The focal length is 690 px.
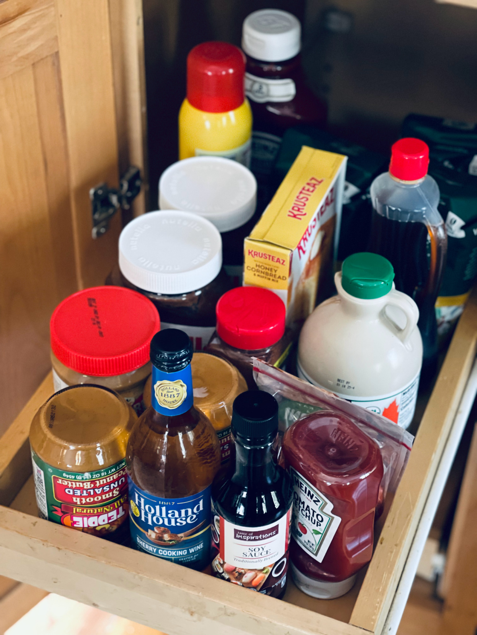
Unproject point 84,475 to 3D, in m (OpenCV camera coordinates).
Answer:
(-0.14, 0.14, 0.60)

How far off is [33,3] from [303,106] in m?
0.39

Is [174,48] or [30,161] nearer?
[30,161]

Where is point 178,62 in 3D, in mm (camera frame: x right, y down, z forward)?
(-95, -405, 1093)

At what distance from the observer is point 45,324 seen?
917 millimetres

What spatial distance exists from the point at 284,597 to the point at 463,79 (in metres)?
0.81

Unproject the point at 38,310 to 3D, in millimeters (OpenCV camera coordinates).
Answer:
(-259, -9, 894)

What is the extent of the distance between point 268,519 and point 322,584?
0.40ft

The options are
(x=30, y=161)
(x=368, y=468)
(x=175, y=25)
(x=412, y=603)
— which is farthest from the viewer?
(x=412, y=603)

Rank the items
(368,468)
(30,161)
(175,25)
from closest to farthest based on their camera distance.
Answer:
1. (368,468)
2. (30,161)
3. (175,25)

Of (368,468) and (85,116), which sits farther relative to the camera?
(85,116)

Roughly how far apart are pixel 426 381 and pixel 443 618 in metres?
0.65

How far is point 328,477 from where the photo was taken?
59cm

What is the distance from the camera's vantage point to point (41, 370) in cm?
95

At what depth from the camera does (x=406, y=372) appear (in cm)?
70

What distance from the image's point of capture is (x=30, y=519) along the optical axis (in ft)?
2.10

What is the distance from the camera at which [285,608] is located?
579 millimetres

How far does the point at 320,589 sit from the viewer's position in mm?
652

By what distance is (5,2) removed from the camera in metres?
0.67

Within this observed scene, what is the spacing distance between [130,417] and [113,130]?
44 centimetres

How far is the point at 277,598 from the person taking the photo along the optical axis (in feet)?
2.10

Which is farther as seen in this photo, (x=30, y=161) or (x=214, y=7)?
(x=214, y=7)

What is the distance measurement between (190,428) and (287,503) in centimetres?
10
